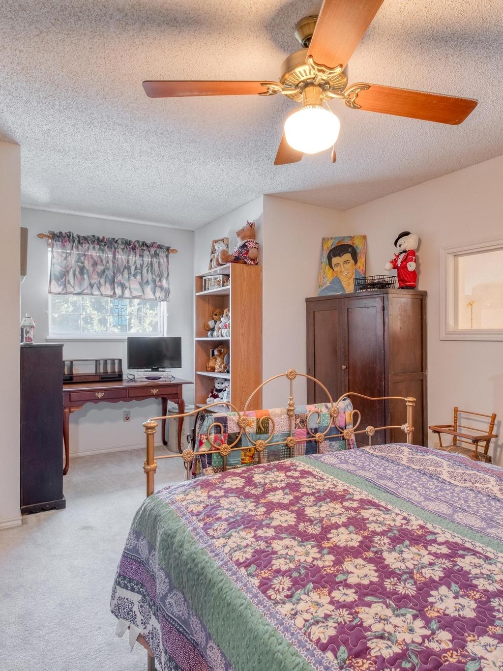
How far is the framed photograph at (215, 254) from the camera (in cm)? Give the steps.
Opposite edges: (228, 237), (208, 269)
Actual size ≈ 34.7 cm
Size in the image = √((228 − 208)² + (269 − 237)²) = 38 px
Focal length ≈ 420 px
Depth = focal length × actual size / size in the image = 420 × 34.7 / 38 = 383.5 cm
